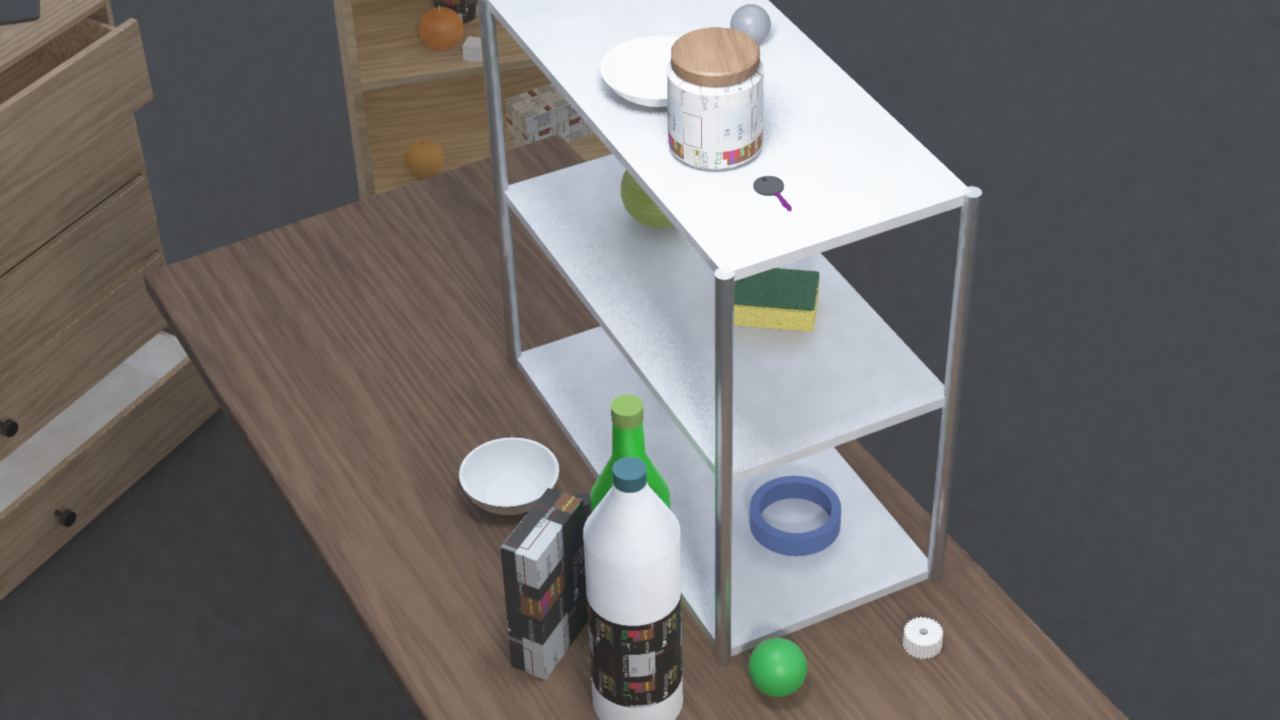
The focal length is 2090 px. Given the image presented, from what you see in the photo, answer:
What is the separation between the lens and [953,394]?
1993 mm

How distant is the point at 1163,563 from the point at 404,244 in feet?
4.01

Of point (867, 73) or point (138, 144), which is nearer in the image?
point (138, 144)

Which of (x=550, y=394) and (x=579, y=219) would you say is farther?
(x=550, y=394)

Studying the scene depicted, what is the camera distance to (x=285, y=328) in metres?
2.50

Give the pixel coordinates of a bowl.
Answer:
[508, 475]

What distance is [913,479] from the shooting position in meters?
3.19

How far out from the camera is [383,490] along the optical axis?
7.486 ft

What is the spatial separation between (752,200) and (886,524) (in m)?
0.51

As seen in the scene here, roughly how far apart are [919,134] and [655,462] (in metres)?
1.76

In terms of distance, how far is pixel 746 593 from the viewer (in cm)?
213.7

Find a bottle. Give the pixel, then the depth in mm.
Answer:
[634,600], 1893 mm

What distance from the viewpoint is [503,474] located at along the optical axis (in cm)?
228.8

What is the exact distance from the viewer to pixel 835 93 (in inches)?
77.70

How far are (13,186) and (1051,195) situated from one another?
72.12 inches

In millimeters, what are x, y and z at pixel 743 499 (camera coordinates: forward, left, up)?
(2242, -111, -149)

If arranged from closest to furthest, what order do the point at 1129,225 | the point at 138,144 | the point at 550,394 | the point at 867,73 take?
the point at 550,394 → the point at 138,144 → the point at 1129,225 → the point at 867,73

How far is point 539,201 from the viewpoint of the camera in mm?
2257

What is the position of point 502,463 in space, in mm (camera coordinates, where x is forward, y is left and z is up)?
(2290, 150, -113)
